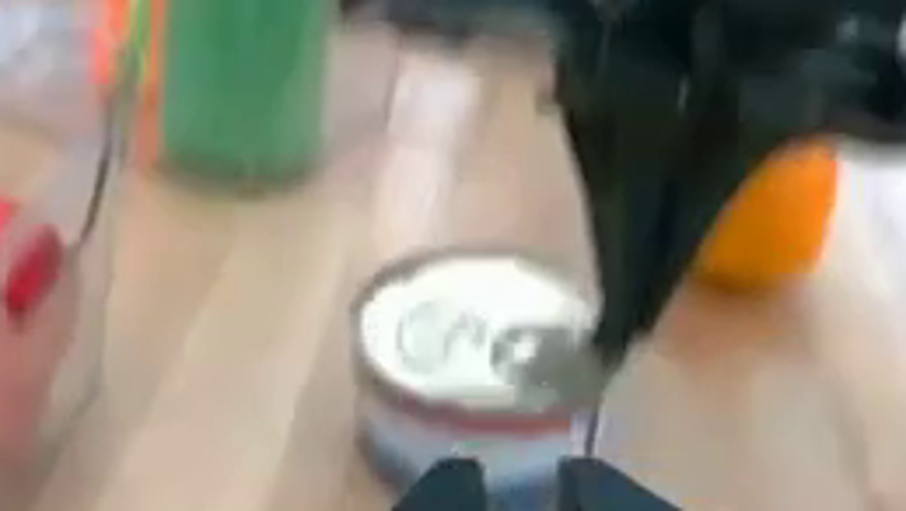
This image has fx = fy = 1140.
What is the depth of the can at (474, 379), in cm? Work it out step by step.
Actual size ≈ 7.1 cm
Edges: (358, 379), (599, 379)
Apparent size = 599 - 358 = 241 px
Distance from the camera = focal length · actual size / apparent size = 1140 · 7.1 / 241 = 33.6 cm
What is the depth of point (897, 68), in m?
0.330
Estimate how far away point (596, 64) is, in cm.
31.2
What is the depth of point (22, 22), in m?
0.515
